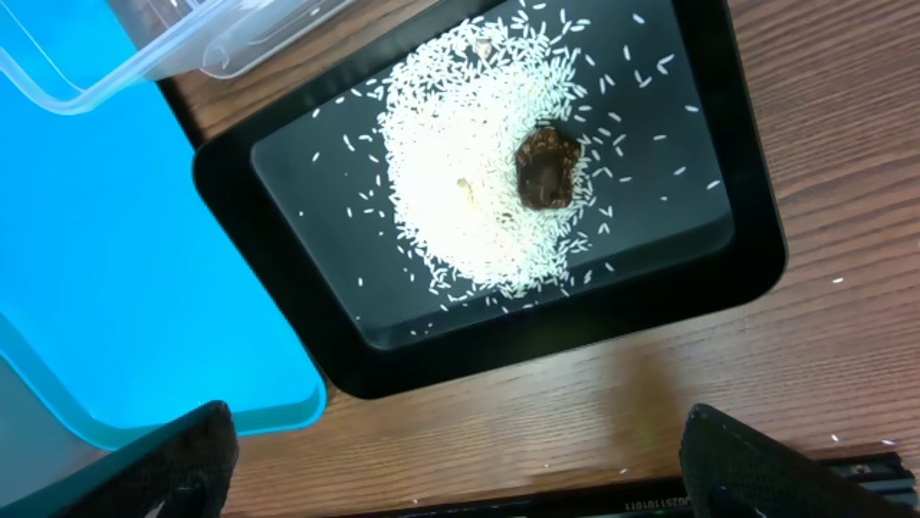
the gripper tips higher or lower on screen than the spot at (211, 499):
Higher.
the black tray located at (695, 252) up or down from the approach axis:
Down.
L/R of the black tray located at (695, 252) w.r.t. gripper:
Right.
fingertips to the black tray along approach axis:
16.9 cm.
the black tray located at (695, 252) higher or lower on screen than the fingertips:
Higher.
